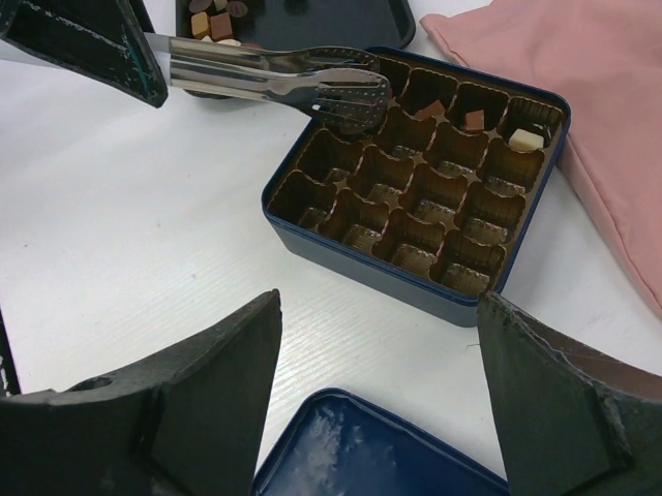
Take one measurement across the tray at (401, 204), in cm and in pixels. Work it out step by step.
True size ≈ 18.3 cm
Edges: (308, 125), (530, 219)
Size in the image = √((530 - 308)² + (219 - 125)²) = 241 px
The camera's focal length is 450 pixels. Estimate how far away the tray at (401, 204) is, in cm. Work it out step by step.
Distance = focal length · true size / size in the image = 450 · 18.3 / 241 = 34.2 cm
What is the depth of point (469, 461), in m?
0.28
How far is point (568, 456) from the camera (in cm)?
7.6
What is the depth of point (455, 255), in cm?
33.1
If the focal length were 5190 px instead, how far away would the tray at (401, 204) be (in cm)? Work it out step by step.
Distance = focal length · true size / size in the image = 5190 · 18.3 / 241 = 394.1 cm
